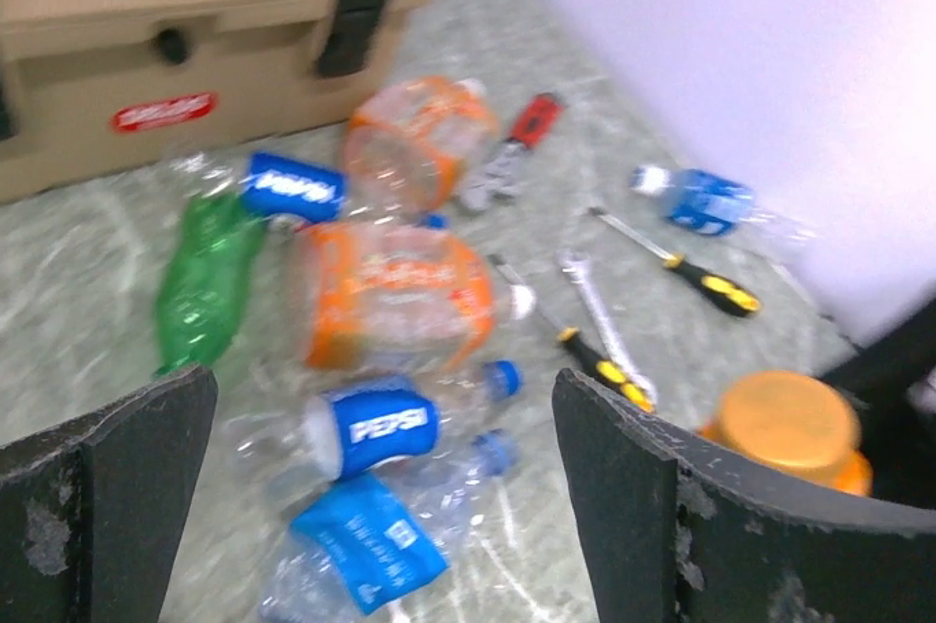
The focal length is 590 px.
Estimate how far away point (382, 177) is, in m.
0.52
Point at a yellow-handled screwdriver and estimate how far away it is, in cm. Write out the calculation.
Position in the image: (725, 294)
Opposite edges: (593, 206), (754, 313)
Size in pixels = √((754 − 593)² + (313 − 206)²) = 193 px
Actual size ≈ 19.6 cm
Depth = focal length × actual size ÷ size in pixels = 590 × 19.6 ÷ 193 = 59.9 cm
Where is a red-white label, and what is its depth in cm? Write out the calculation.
Position in the image: (162, 113)
Opposite edges: (111, 123), (218, 102)
Size in pixels = √((218 − 111)² + (123 − 102)²) = 109 px
Actual size ≈ 7.9 cm
Depth = focal length × actual size ÷ size in pixels = 590 × 7.9 ÷ 109 = 42.8 cm
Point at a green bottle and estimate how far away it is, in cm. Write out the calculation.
Position in the image: (203, 294)
Opposite edges: (165, 274), (247, 297)
Size in pixels = √((247 − 165)² + (297 − 274)²) = 85 px
Actual size ≈ 5.6 cm
Depth = focal length × actual size ÷ size in pixels = 590 × 5.6 ÷ 85 = 38.9 cm
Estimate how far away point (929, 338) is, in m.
0.23
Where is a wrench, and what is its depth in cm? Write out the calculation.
Position in the image: (571, 257)
Opposite edges: (567, 249), (652, 402)
Size in pixels = √((652 − 567)² + (402 − 249)²) = 175 px
Actual size ≈ 16.8 cm
Depth = focal length × actual size ÷ size in pixels = 590 × 16.8 ÷ 175 = 56.6 cm
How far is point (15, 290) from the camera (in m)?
0.41
